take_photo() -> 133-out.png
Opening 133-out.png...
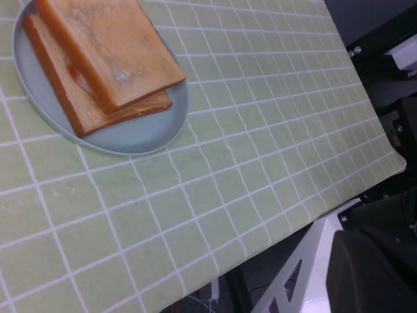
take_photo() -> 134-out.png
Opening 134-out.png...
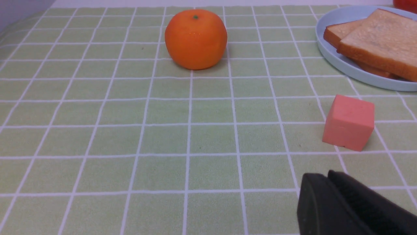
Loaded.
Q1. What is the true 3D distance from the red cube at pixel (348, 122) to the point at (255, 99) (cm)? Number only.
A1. 10.2

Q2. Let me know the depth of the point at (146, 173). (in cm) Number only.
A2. 26.0

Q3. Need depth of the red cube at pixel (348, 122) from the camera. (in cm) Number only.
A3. 26.1

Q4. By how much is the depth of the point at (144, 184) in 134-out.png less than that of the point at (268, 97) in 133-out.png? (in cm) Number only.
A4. 34.0

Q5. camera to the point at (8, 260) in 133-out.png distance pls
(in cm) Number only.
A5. 28.5

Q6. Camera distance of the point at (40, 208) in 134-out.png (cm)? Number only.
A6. 23.6

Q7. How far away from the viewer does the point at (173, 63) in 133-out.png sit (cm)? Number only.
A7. 42.4

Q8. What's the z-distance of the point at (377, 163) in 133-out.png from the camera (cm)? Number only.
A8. 75.6

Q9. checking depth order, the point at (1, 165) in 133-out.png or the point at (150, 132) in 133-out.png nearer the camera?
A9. point at (1, 165) in 133-out.png

